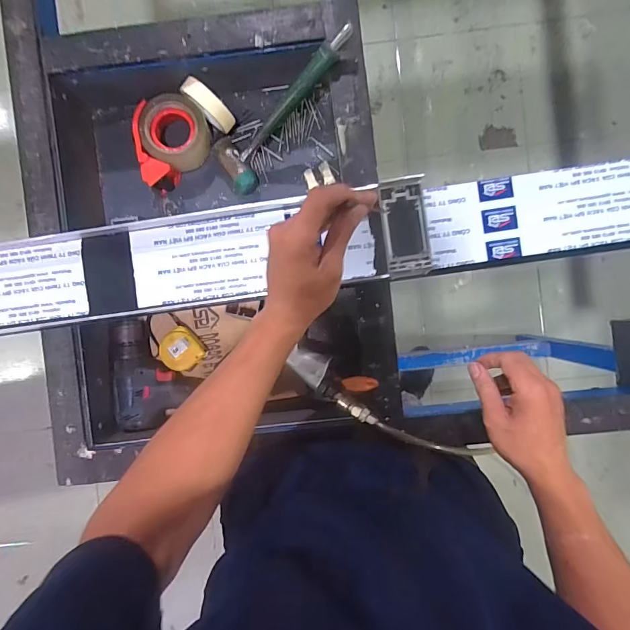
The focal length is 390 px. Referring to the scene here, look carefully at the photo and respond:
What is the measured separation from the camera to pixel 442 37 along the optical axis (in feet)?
4.488

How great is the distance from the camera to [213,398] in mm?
350

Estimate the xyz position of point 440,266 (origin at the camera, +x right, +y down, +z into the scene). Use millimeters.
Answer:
(160, -61, 500)

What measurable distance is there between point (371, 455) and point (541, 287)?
1.159m

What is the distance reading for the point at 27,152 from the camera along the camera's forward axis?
22.25 inches

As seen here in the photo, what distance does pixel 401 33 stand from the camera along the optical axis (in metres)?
1.368

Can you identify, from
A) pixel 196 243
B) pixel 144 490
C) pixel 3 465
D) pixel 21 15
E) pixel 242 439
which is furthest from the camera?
pixel 3 465

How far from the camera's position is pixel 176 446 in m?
0.329

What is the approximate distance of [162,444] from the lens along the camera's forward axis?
0.329 metres

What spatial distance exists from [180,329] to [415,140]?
1092 mm

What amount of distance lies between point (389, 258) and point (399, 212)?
56 mm

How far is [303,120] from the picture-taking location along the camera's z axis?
0.674 m

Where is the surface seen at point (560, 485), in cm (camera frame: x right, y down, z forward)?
(23.3, 16.2, 37.2)

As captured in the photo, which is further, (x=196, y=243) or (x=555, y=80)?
(x=555, y=80)

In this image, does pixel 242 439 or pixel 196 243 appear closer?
pixel 242 439

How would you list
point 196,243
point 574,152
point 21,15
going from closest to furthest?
1. point 196,243
2. point 21,15
3. point 574,152

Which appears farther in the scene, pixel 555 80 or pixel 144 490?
pixel 555 80

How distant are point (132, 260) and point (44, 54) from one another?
0.345 m

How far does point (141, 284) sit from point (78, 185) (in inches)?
9.84

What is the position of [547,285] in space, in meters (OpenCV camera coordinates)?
(0.802, -0.103, 1.351)

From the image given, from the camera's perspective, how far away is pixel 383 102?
1352 mm

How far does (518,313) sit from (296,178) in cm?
103.5

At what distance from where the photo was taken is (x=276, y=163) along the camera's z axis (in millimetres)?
680
